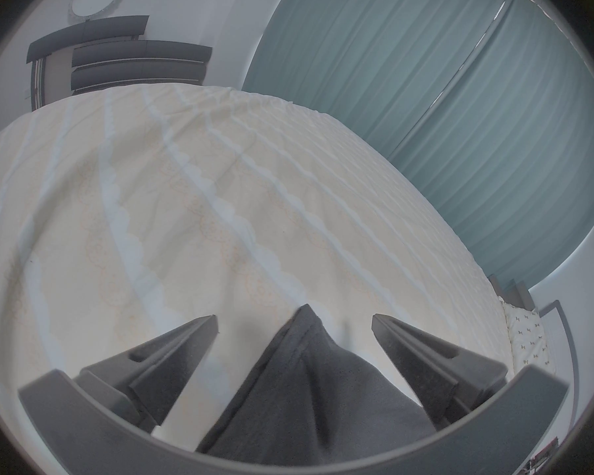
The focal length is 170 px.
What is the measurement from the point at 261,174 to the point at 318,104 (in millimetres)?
1438

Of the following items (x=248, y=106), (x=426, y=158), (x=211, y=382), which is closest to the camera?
(x=211, y=382)

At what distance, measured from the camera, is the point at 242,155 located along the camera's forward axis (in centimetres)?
19.8

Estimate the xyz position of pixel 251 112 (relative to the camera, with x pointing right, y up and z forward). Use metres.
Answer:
(-0.101, 0.282, 0.324)

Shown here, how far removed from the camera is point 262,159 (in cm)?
21.3

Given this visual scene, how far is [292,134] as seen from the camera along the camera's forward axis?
339mm

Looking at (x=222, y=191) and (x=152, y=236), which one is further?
(x=222, y=191)

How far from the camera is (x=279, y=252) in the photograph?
0.137 m

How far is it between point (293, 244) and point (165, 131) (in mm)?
209

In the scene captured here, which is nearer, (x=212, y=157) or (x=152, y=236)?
(x=152, y=236)

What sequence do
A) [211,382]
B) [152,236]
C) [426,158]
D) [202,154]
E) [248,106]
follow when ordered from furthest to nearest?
[426,158], [248,106], [202,154], [152,236], [211,382]

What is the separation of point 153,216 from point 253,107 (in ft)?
1.290

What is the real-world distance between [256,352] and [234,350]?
0.013 metres

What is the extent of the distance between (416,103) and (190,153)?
1361 millimetres

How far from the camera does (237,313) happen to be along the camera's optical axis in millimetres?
95

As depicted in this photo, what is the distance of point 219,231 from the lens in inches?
4.78

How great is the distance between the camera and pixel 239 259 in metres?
0.117

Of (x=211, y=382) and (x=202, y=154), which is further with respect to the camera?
(x=202, y=154)

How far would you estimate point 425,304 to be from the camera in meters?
0.194

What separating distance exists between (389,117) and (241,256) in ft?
4.472

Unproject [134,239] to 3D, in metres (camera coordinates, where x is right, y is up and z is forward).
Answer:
(-0.107, -0.002, 0.086)

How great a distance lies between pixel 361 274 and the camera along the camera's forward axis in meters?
0.168

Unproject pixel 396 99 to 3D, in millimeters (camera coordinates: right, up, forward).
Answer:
(679, 932, 858)
